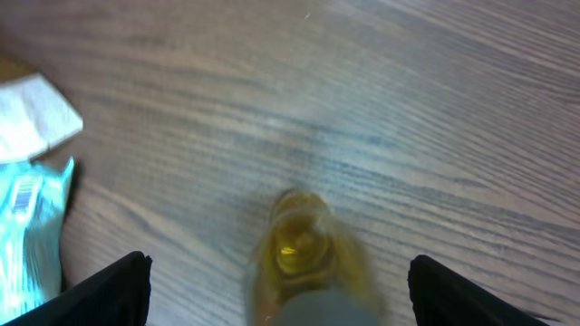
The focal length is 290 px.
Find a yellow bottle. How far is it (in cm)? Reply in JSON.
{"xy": [309, 259], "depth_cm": 20.5}
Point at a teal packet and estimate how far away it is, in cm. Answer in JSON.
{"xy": [34, 186], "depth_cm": 19.1}
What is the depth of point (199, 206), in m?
0.212
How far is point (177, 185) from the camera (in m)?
0.213
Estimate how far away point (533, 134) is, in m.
0.208
